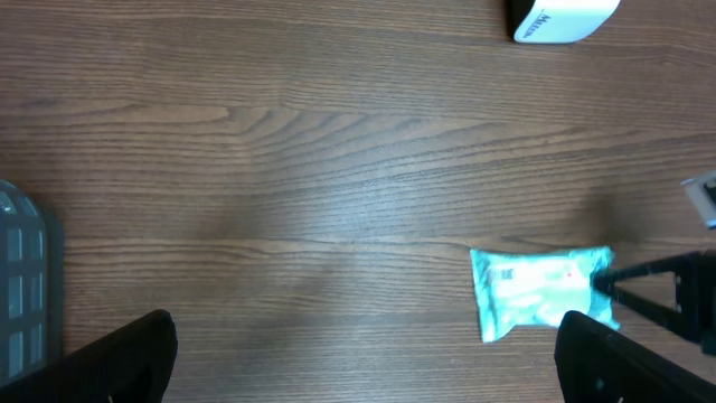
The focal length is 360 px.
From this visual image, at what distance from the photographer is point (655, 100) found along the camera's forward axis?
0.41 metres

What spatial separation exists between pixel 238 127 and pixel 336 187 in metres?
0.11

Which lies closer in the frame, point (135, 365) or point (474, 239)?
point (135, 365)

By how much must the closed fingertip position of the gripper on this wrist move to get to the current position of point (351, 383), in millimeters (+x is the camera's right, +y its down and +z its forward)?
(-7, 132, 236)

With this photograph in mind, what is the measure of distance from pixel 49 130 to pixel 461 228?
38.3cm

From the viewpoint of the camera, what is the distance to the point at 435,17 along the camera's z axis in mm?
376

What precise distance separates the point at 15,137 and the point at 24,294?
0.15 meters

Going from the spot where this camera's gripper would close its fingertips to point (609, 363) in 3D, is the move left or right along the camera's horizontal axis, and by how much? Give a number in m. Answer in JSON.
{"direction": "right", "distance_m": 0.052}

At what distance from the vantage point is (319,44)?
13.98 inches

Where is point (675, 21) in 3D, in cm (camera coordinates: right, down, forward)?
(36.8, -21.2, 42.1)

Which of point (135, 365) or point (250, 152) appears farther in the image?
point (250, 152)

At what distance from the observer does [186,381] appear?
311mm

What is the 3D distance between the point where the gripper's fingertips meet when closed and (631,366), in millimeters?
59

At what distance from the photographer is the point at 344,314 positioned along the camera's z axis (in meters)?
0.34

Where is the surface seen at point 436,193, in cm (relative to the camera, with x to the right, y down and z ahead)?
(7.5, -1.0, 35.9)

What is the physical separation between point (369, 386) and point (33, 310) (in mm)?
270

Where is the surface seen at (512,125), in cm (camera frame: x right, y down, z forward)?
(15.9, -8.0, 37.8)

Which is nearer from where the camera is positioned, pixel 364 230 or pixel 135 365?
pixel 135 365

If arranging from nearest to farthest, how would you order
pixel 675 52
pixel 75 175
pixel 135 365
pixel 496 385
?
pixel 135 365 < pixel 75 175 < pixel 496 385 < pixel 675 52

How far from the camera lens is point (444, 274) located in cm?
35.3

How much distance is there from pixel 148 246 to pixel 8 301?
0.325 feet

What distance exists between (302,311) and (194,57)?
256 mm

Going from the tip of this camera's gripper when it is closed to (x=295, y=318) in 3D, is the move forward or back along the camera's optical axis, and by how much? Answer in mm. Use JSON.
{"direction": "forward", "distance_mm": 234}

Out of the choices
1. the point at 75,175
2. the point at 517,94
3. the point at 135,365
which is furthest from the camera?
the point at 517,94

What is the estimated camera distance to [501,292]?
35.7 centimetres

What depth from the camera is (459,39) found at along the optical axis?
1.240 ft

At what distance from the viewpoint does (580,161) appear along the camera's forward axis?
15.22 inches
